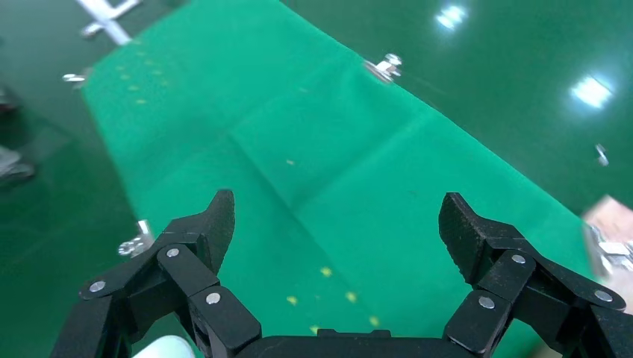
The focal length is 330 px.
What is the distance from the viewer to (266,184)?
61.8 cm

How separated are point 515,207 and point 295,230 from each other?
0.35 meters

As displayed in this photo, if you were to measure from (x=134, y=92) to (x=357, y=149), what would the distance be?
2.096ft

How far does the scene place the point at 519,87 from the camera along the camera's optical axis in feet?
1.81

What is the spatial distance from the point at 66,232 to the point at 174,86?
17.17 inches

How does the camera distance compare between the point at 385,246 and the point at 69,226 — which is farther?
the point at 69,226

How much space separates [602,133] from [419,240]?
12.56 inches

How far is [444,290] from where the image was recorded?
0.47 m

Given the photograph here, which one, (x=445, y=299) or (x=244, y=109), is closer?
(x=445, y=299)

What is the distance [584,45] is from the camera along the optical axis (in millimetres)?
547

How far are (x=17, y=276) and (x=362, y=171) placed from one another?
2.792 ft

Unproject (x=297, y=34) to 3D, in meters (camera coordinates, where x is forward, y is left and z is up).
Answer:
(0.752, 0.049, 0.343)

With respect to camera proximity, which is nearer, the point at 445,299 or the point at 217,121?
the point at 445,299

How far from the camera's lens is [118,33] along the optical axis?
1024mm

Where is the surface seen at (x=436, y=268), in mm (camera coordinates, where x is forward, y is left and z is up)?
(481, -174, -127)

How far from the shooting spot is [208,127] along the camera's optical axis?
0.72 m

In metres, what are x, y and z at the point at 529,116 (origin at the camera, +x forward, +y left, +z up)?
(0.530, -0.347, 0.108)

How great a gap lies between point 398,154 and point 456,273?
0.698 ft

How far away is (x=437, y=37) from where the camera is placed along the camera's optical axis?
645 mm

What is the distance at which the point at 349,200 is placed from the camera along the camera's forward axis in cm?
55.8

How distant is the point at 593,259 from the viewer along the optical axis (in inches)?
16.89
